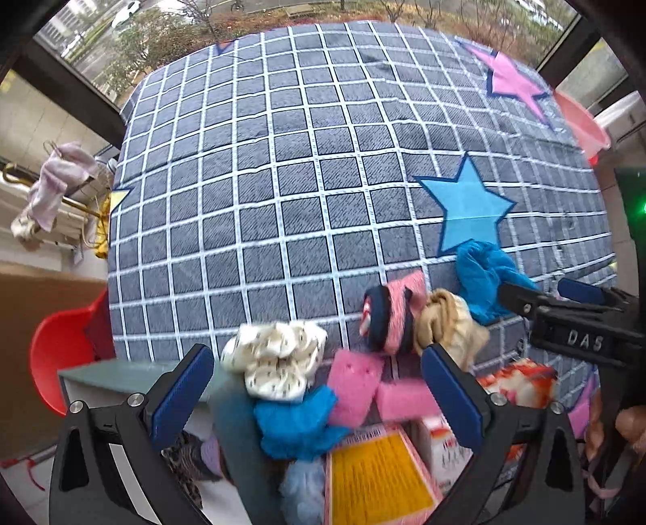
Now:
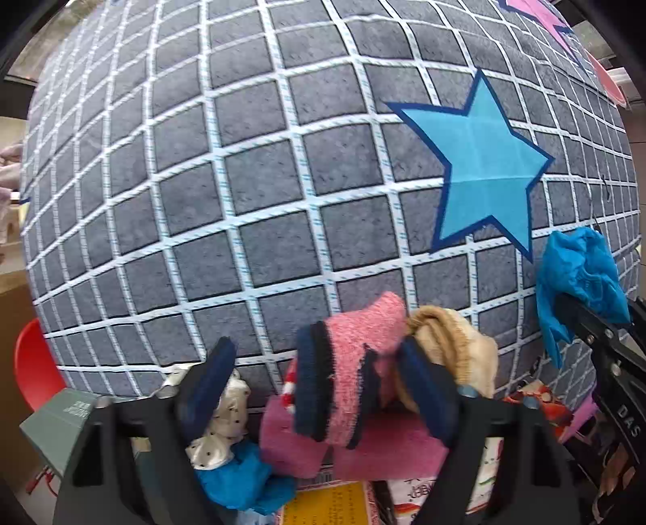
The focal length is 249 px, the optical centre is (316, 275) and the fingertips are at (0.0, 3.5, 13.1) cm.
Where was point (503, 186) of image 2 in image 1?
[479, 221]
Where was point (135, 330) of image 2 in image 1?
[238, 297]
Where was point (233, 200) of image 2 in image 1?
[330, 220]
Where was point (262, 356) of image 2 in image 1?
[337, 316]
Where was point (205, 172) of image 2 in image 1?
[314, 202]
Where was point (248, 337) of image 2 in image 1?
[329, 302]
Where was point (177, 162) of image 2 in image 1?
[295, 193]
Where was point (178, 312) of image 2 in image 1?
[282, 284]
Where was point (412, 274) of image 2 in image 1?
[427, 269]
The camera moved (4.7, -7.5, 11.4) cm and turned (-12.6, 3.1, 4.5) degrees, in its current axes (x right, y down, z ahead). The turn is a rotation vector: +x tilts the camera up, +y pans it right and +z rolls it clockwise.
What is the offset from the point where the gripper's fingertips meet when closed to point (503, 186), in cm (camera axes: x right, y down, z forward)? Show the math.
Same point in image 1: (479, 221)
Lens distortion: large, but it has little effect on this depth
Corrected for the turn = (479, 221) rotated by (12.6, -3.1, -4.5) degrees = (465, 150)
Shift in x = 465 - 503 = -38 px
Pixels from centre = 465 - 316 = 149 px
Depth = (focal length * move right - pixels from centre * move ahead) / shift = (249 * 4.7 - 149 * 11.4) / (-38) = (1170.3 - 1698.6) / (-38) = -528.3 / (-38) = 13.9 cm
Right of the camera: about 14.1 cm
Down from the camera: about -6.7 cm
From the fingertips = (right, down, depth) - fingertips = (14.1, -6.7, 13.9) - (0.0, 3.5, 13.1) = (14.1, -10.2, 0.8) cm
Would closing now pinch that exact spot? no
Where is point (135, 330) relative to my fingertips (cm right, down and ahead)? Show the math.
Same point in image 1: (238, 297)
Lens distortion: too large to triangulate
Depth: about 17.2 cm
Right of the camera: about -15.9 cm
Down from the camera: about 4.8 cm
From the fingertips = (right, down, depth) - fingertips = (-15.9, 4.8, 17.2) - (0.0, 3.5, 13.1) = (-15.9, 1.3, 4.1) cm
Would closing now pinch that exact spot? no
